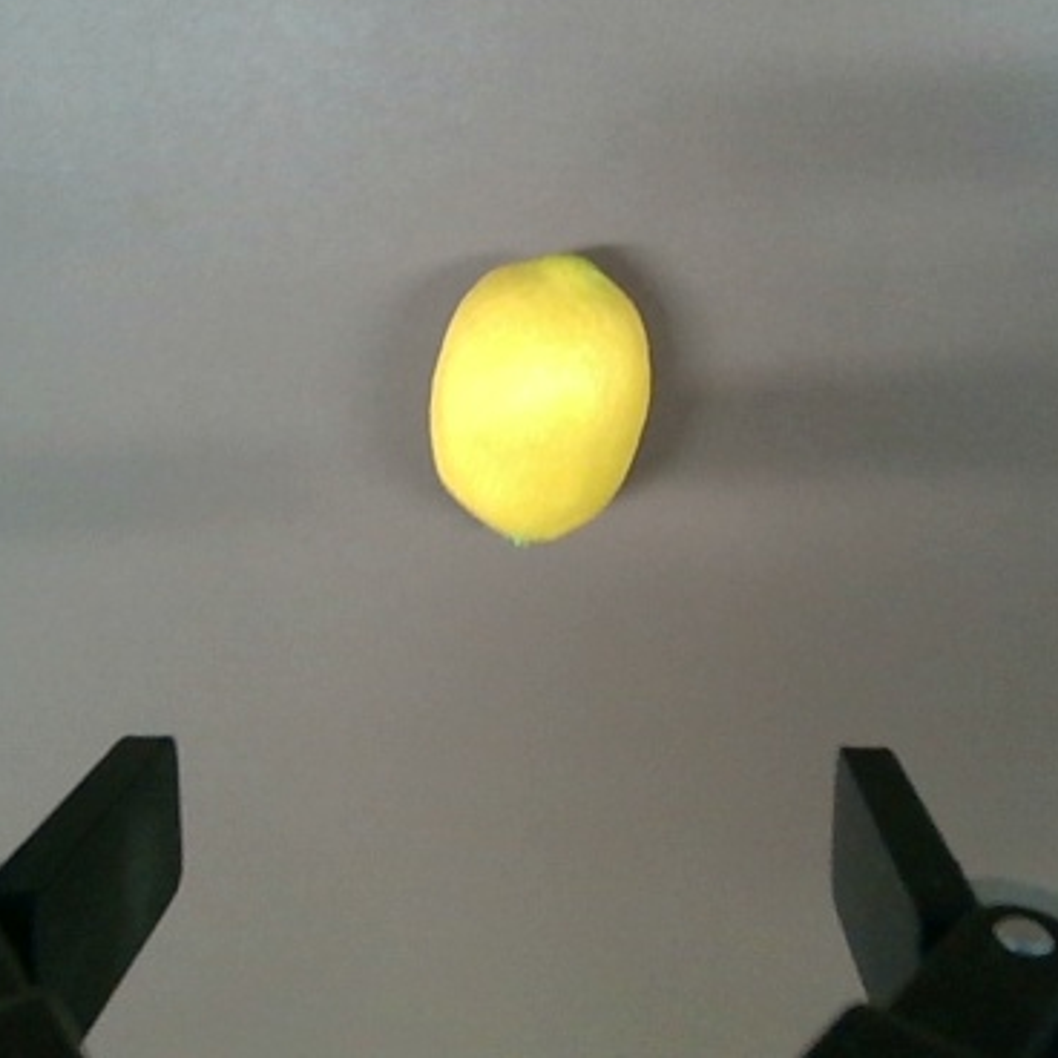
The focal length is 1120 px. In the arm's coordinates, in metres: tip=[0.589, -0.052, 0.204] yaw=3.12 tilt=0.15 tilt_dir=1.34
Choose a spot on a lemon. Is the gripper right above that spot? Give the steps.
Lemon: at (541, 389)
Going straight down, the gripper lands at: (556, 480)
Offset right in the image ≈ -0.003 m
Offset up in the image ≈ 0.027 m
Image right, in the arm's axes = (cos(yaw), sin(yaw)) = (cos(3.12), sin(3.12)) = (-1.000, 0.022)
Image up, in the arm's axes = (-sin(yaw), cos(yaw)) = (-0.022, -1.000)
Move = offset right × image right + offset up × image up = -0.003 × (-1.000, 0.022) + 0.027 × (-0.022, -1.000) = (0.002, -0.027) m
Target = tip + move = (0.589, -0.052) + (0.002, -0.027) = (0.591, -0.079) m
Distance to move = √(0.002² + (-0.027)²) = 0.027 m
Lined up (within 0.02 m)? 0.027 ≥ 0.02, so no
